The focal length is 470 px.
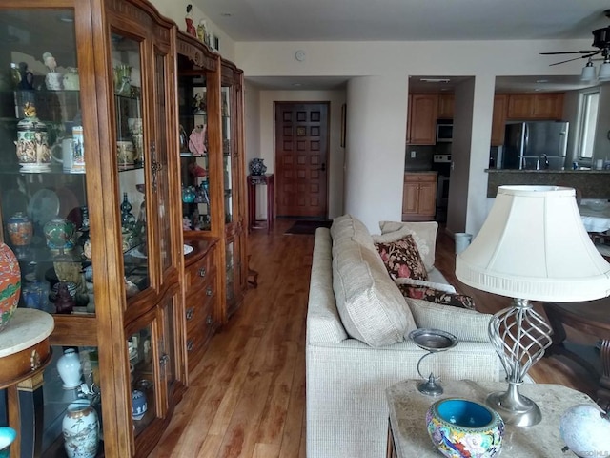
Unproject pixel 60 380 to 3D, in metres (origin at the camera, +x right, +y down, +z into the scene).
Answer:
(-0.99, 0.61, 1.91)

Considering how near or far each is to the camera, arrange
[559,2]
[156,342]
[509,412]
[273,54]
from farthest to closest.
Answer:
[273,54] → [559,2] → [156,342] → [509,412]

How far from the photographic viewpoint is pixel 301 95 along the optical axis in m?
7.99

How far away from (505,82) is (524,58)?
1087 millimetres

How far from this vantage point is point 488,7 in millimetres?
4164

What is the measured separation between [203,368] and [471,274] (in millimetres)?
2126

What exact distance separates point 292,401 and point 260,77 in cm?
463

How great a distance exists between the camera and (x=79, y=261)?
1.84 meters

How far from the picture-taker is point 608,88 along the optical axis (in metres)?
6.66

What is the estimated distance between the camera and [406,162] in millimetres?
8664

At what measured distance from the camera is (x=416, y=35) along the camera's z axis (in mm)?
5355

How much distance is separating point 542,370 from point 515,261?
213 cm

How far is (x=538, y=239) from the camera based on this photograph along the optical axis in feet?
3.99

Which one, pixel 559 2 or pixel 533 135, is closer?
pixel 559 2

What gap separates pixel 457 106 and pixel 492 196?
1.42m

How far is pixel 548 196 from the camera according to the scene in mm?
1228

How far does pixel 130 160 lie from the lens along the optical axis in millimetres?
1925

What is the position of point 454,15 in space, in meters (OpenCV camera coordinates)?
(1.41, -2.01, 4.45)

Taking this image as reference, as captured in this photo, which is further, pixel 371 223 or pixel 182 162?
pixel 371 223

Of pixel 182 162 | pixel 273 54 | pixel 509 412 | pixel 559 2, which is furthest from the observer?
pixel 273 54

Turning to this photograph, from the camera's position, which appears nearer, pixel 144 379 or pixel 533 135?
pixel 144 379

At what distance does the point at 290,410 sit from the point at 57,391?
3.73 feet

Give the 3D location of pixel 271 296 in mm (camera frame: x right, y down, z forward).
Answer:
(-309, 613, 4301)
